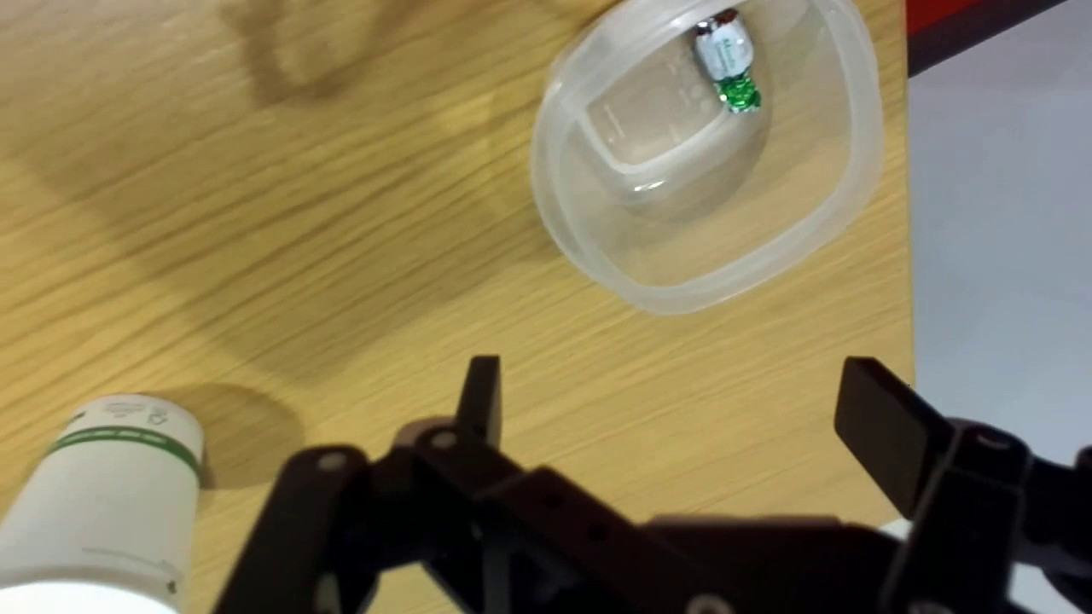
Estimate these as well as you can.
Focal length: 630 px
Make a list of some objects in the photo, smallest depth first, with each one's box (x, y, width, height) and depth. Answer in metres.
- green wrapped candy: [694, 9, 68, 104], 0.247 m
- white paper cup: [0, 395, 203, 219], 0.259 m
- clear plastic container: [531, 0, 352, 314], 0.311 m

